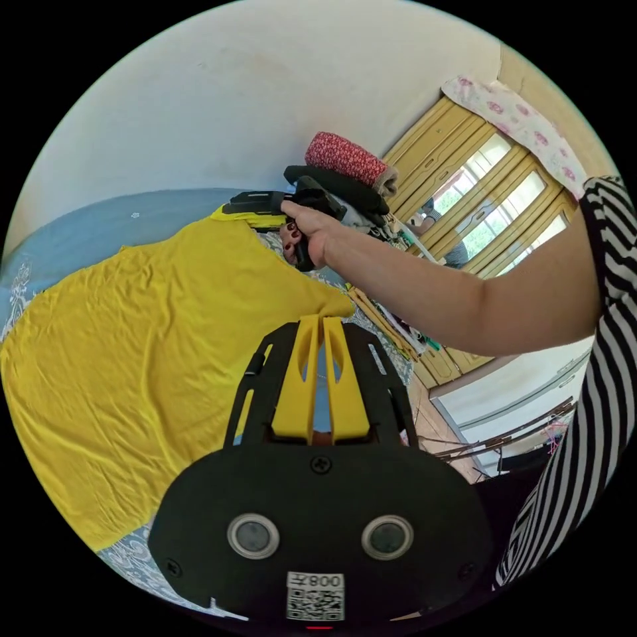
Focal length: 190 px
> does the spot at <385, 422> exceed 1.4 inches in distance from the camera
Yep.
> Determine whether the spot at <337, 407> is positioned farther from the camera than the spot at <442, 397>.
Nope.
> Depth order question: does the spot at <294, 416> come after the spot at <474, 383> going away from the camera?
Nope.
> Looking at this photo, what's the depth of the spot at <321, 459> in inches?
Somewhere near 1.9 inches.
> Does the gap between the lens and the spot at <306, 168> exceed 20 inches?
Yep.
